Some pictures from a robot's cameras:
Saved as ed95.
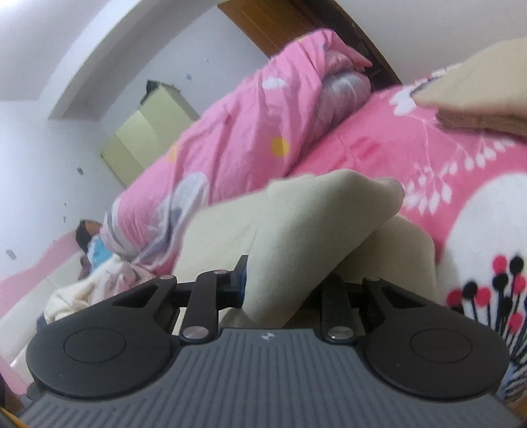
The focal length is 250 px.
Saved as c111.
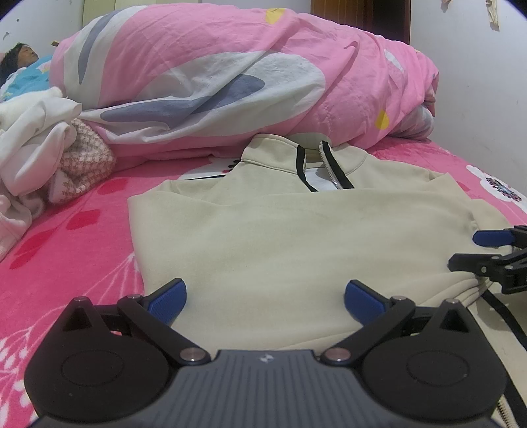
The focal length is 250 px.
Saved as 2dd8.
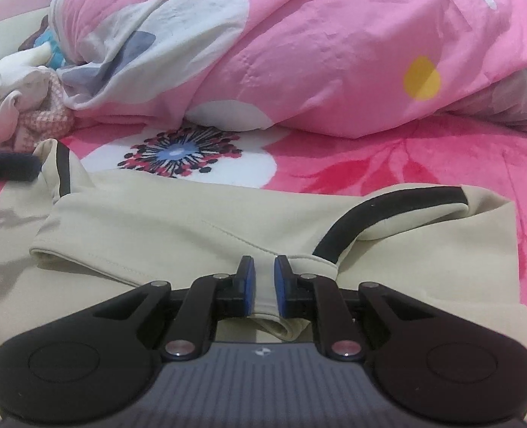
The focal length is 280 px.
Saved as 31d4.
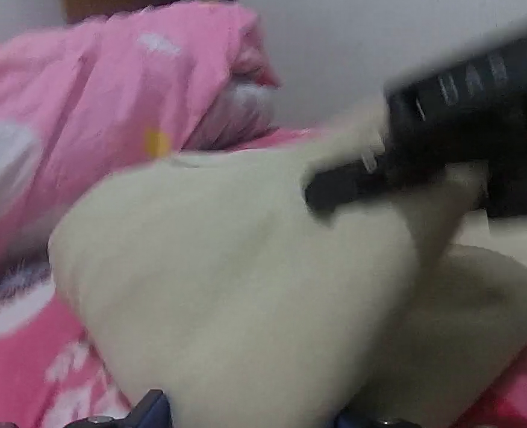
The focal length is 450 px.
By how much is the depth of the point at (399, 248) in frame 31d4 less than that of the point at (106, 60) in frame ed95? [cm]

183.9

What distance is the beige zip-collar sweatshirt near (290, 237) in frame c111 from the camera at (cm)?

20.0

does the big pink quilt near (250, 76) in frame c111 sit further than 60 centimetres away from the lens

no

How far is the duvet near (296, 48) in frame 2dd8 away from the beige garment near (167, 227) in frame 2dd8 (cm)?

18.3

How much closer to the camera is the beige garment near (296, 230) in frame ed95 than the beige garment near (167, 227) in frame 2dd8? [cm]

6.2

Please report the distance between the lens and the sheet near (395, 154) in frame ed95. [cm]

28.5

